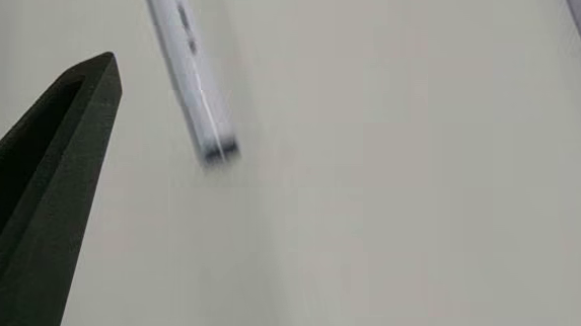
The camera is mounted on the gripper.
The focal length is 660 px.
Say which is more distant from the camera: point (215, 219) or point (367, 138).
Point (367, 138)
How much distance separates the camera from point (67, 52)? No need to be exact.
239 millimetres
How far is it from point (209, 297) over to point (296, 115)? No need to be exact.
80 millimetres
From this vantage point, how far off is point (577, 172)? No need to be exact.
318 millimetres
What distance is point (124, 286) from the camera at? No need to be exact.
217 millimetres
please estimate depth for point (209, 297)
No need to be exact.
224 millimetres
Depth of point (296, 115) from the viewer? No need to be exact.
263 millimetres
Not the pixel distance, the real one: how far is point (215, 219) from point (367, 138)? No need to be exact.
76 millimetres
